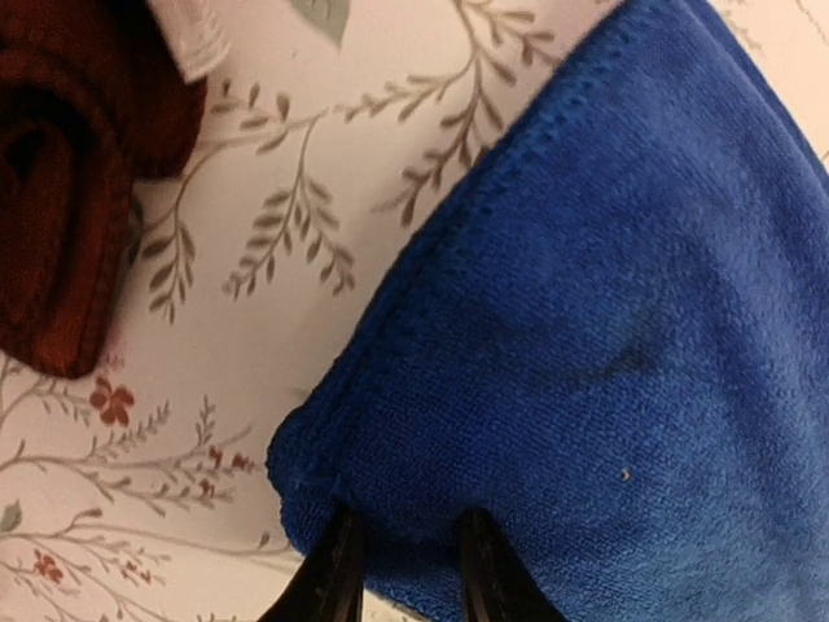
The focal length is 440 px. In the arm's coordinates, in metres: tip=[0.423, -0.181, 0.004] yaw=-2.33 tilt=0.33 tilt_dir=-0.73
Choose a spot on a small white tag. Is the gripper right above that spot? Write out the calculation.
Small white tag: at (188, 22)
Where the gripper would land: (412, 528)
Error right in the picture ≈ -0.040 m
Error up in the picture ≈ 0.106 m
Picture right, in the arm's axes = (cos(yaw), sin(yaw)) = (cos(-2.33), sin(-2.33)) = (-0.688, -0.725)
Picture up, in the arm's axes = (-sin(yaw), cos(yaw)) = (0.725, -0.688)
Move = error right * picture right + error up * picture up = -0.040 * (-0.688, -0.725) + 0.106 * (0.725, -0.688) = (0.104, -0.044) m
Goal = tip + move = (0.423, -0.181) + (0.104, -0.044) = (0.527, -0.225) m
Length of the move = sqrt(0.104^2 + (-0.044)^2) = 0.113 m
Lined up (within 0.02 m)? 0.113 >= 0.02, so no
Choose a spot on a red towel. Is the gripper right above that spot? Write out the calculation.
Red towel: at (99, 110)
Where the gripper would land: (412, 528)
Error right in the picture ≈ -0.056 m
Error up in the picture ≈ 0.091 m
Picture right, in the arm's axes = (cos(yaw), sin(yaw)) = (cos(-2.33), sin(-2.33)) = (-0.688, -0.725)
Picture up, in the arm's axes = (-sin(yaw), cos(yaw)) = (0.725, -0.688)
Move = error right * picture right + error up * picture up = -0.056 * (-0.688, -0.725) + 0.091 * (0.725, -0.688) = (0.105, -0.022) m
Goal = tip + move = (0.423, -0.181) + (0.105, -0.022) = (0.528, -0.203) m
Length of the move = sqrt(0.105^2 + (-0.022)^2) = 0.107 m
Lined up (within 0.02 m)? 0.107 >= 0.02, so no
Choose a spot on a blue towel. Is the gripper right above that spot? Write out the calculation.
Blue towel: at (588, 357)
Where the gripper would land: (412, 528)
Error right in the picture ≈ 0.037 m
Error up in the picture ≈ 0.041 m
Picture right, in the arm's axes = (cos(yaw), sin(yaw)) = (cos(-2.33), sin(-2.33)) = (-0.688, -0.725)
Picture up, in the arm's axes = (-sin(yaw), cos(yaw)) = (0.725, -0.688)
Move = error right * picture right + error up * picture up = 0.037 * (-0.688, -0.725) + 0.041 * (0.725, -0.688) = (0.004, -0.055) m
Goal = tip + move = (0.423, -0.181) + (0.004, -0.055) = (0.427, -0.236) m
Length of the move = sqrt(0.004^2 + (-0.055)^2) = 0.055 m
Lined up (within 0.02 m)? 0.055 >= 0.02, so no
